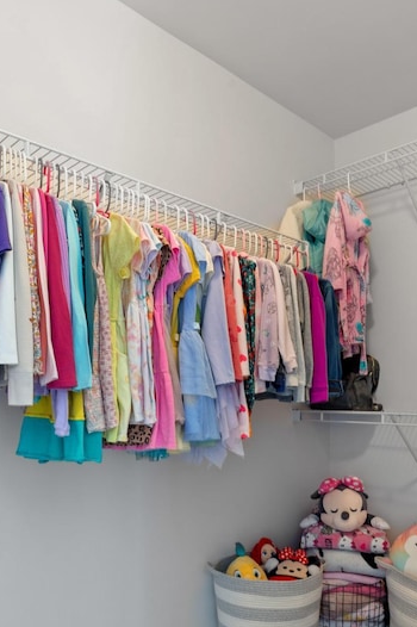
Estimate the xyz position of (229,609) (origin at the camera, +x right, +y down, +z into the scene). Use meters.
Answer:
(0.08, 1.13, 1.97)

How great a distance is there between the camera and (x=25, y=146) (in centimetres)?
168

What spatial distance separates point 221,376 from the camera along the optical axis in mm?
1762

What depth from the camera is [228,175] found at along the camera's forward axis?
8.26 ft

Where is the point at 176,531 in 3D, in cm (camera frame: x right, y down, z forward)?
(-13, 86, 210)

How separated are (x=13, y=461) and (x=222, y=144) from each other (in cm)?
157

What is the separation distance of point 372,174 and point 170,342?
158 cm

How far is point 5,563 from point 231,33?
209 cm

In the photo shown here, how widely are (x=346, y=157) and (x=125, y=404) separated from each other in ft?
6.81

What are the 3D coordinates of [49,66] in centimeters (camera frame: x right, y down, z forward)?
(-50, -78, 199)

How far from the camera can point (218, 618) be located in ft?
6.69

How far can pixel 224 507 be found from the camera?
2.27m

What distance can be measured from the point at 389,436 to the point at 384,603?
0.78m

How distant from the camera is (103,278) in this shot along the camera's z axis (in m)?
1.62

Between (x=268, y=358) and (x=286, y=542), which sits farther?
(x=286, y=542)

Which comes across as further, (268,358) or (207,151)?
(207,151)

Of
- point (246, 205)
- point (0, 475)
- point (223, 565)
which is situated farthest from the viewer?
point (246, 205)

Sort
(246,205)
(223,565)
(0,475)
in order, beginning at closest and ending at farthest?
(0,475) → (223,565) → (246,205)

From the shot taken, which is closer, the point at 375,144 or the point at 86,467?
the point at 86,467

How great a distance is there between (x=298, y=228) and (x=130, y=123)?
87 centimetres

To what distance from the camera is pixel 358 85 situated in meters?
2.63

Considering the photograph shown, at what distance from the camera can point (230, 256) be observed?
76.8 inches

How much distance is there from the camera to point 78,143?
2.02 meters
